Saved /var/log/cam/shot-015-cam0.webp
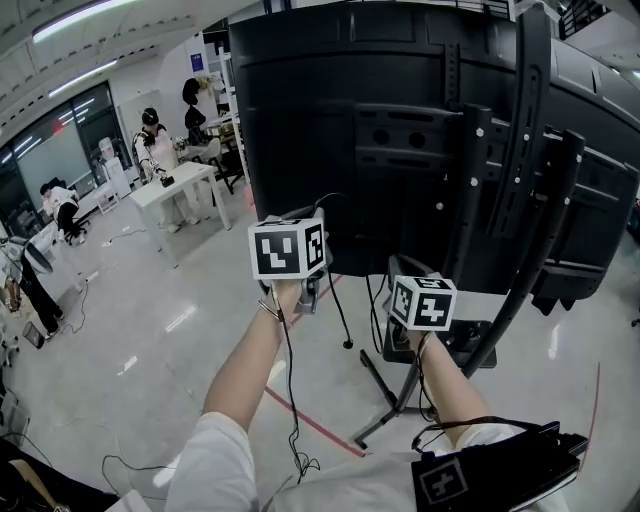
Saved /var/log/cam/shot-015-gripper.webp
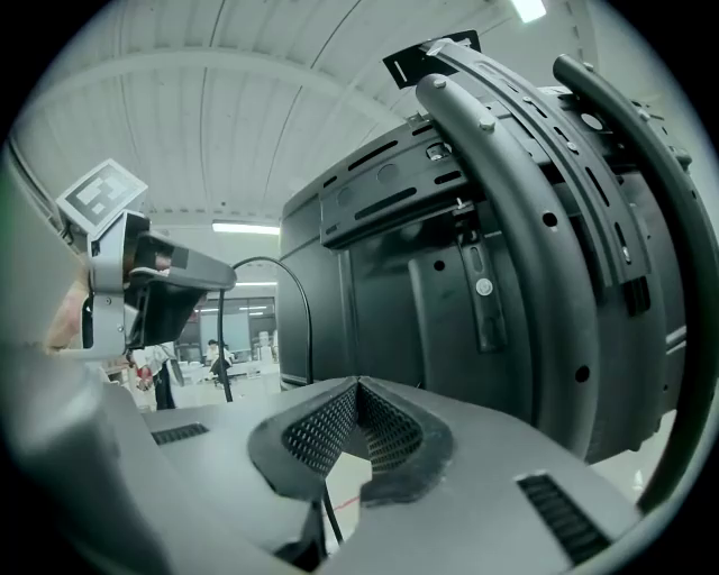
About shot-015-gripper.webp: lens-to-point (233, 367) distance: 4.0 meters
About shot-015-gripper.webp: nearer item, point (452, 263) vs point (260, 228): point (452, 263)
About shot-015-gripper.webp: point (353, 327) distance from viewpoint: 0.3 meters
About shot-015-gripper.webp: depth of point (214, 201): 1.6 meters
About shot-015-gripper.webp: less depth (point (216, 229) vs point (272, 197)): point (216, 229)
